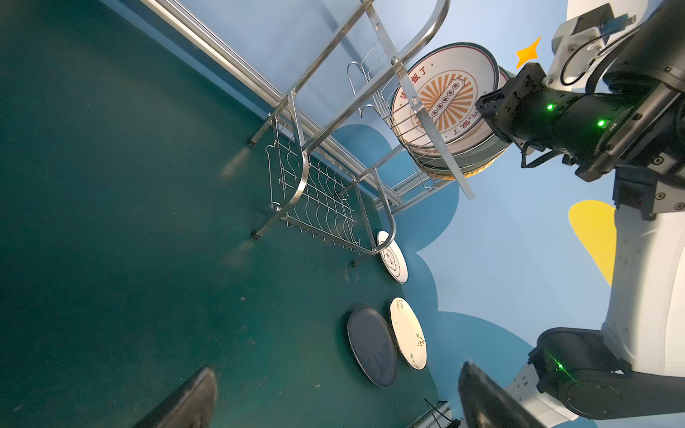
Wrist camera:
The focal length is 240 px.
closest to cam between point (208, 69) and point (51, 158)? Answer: point (51, 158)
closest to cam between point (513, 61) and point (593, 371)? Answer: point (593, 371)
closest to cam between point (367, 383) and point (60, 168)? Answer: point (60, 168)
